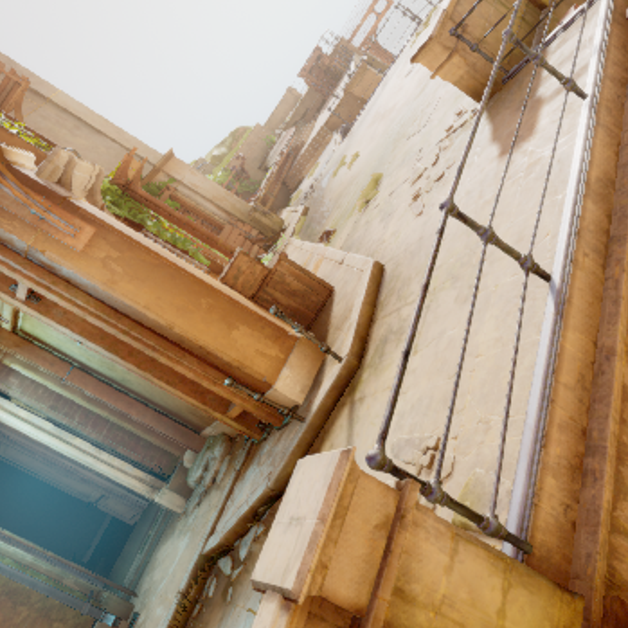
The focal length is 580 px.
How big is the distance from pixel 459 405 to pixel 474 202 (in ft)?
8.59

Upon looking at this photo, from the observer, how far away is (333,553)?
2.60 m

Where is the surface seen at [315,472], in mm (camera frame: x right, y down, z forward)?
(13, 723, 2858)

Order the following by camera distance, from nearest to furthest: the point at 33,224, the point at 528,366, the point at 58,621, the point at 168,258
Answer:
the point at 528,366 → the point at 33,224 → the point at 168,258 → the point at 58,621

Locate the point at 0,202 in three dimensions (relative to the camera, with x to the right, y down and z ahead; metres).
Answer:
(-3.45, -1.27, 6.32)

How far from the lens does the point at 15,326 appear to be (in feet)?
29.3

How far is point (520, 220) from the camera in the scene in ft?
16.2

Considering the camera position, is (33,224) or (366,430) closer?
(366,430)

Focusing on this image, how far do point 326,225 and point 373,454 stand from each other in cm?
1066

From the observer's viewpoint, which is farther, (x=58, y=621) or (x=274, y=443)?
(x=58, y=621)

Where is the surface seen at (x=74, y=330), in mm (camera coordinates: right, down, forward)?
(-2903, 146, 7171)

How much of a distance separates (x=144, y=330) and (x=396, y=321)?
9.66ft

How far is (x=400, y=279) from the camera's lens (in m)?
6.86

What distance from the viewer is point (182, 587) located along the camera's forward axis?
7.37 m

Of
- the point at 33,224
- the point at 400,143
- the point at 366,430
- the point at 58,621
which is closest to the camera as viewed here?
the point at 366,430

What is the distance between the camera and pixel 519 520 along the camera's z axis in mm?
3208

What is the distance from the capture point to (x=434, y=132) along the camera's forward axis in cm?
907

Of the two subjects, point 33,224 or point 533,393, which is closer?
point 533,393

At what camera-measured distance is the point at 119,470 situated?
31.3 feet

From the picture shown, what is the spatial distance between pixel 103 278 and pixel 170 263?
0.76 m

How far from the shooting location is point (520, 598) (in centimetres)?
292

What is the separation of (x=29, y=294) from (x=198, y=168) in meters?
24.5

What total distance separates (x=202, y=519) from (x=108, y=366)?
8.46 feet
